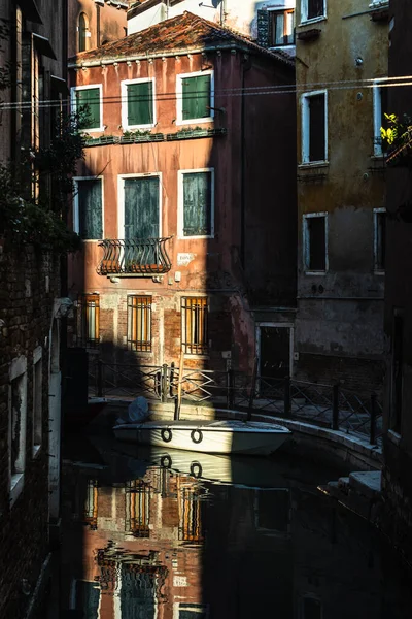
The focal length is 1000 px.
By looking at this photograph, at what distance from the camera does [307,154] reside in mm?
23078

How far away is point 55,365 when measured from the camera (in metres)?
12.7

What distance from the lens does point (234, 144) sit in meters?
24.6

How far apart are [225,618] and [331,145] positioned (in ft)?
44.7

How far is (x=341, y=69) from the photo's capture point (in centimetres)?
2216

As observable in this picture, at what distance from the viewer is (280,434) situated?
1970 centimetres

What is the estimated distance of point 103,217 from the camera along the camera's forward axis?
1045 inches

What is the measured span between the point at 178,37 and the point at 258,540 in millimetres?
15147

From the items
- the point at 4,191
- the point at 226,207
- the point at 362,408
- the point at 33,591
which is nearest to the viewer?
the point at 4,191

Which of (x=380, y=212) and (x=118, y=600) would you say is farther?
(x=380, y=212)

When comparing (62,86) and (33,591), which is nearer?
(33,591)

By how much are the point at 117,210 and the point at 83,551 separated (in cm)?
1403

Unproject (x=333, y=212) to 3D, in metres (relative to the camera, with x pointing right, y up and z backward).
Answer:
(2.86, 2.19, -22.52)

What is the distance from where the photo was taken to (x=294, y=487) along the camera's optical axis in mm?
18188

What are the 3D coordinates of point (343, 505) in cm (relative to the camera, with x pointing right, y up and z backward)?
(216, -306, -1572)

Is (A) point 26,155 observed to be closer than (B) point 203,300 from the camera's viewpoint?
Yes

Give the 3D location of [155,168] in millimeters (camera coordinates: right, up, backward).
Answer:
(-1309, 3610, -25734)

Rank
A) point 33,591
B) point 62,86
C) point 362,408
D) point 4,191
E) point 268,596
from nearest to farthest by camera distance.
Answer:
point 4,191, point 33,591, point 268,596, point 62,86, point 362,408

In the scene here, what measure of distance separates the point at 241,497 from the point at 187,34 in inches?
517

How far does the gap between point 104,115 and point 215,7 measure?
529 cm

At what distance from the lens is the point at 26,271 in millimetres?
8922

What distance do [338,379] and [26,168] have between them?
13313 mm

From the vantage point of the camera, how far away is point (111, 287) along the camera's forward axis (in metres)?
26.5
